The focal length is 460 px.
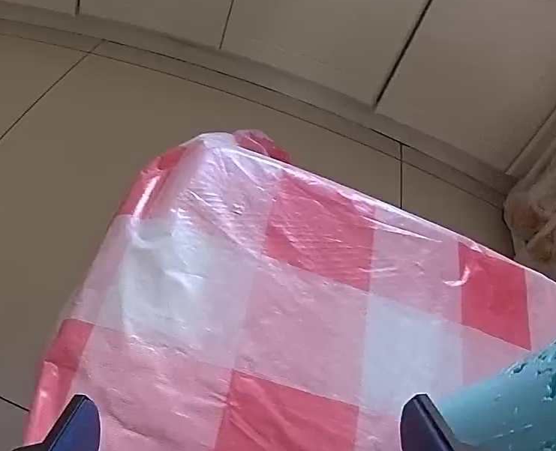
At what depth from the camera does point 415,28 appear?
85.2 cm

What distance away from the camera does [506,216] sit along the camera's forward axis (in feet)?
3.041

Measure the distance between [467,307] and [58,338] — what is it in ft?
0.640

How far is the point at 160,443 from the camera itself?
0.139 meters

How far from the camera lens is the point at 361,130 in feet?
3.495

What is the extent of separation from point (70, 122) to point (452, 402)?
2.782ft

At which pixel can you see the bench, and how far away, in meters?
[266,333], 0.179 meters

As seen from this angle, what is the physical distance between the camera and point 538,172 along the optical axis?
34.83 inches

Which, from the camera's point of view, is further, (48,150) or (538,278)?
(48,150)

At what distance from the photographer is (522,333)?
9.08 inches

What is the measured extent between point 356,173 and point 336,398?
824mm

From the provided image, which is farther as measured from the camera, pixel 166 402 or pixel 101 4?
pixel 101 4

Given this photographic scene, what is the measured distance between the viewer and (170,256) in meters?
0.185

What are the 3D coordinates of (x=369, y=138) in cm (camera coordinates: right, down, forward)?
(21.5, -20.7, 106.0)

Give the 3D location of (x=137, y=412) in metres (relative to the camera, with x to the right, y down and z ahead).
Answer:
(-0.047, 0.063, 0.142)

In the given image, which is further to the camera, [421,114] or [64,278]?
[421,114]

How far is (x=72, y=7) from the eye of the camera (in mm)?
943

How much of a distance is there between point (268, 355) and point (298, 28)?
875mm
